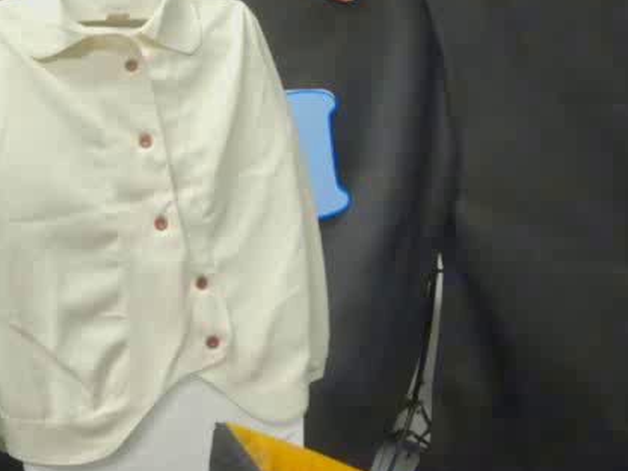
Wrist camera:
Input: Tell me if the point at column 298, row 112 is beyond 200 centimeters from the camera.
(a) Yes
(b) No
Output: b
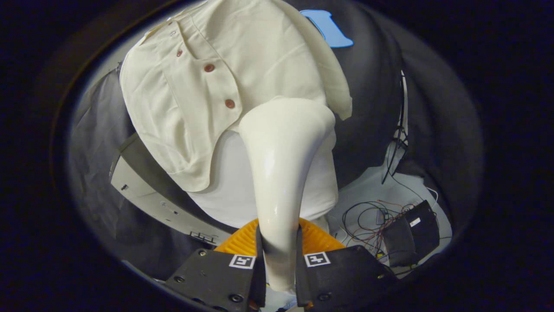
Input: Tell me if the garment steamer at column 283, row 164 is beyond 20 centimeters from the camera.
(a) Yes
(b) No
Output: b
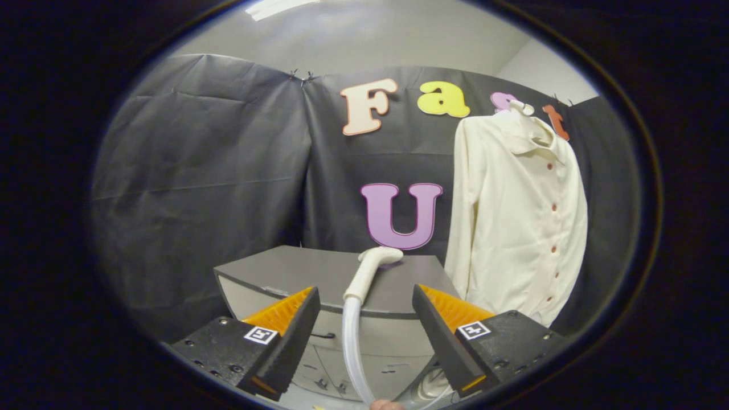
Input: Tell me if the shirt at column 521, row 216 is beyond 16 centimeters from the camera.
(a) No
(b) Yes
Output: b
